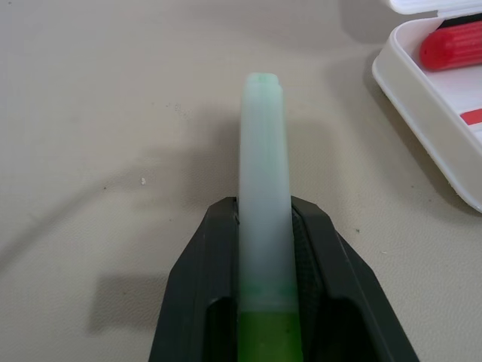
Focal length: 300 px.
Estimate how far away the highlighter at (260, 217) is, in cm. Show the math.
True size ≈ 1.5 cm
Opposite edges: (239, 217), (291, 217)
Apparent size = 291 − 239 = 52 px
Distance = focal length × true size ÷ apparent size = 300 × 1.5 ÷ 52 = 8.7 cm
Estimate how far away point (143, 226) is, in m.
0.107
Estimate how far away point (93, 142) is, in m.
0.125
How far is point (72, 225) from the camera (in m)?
0.107
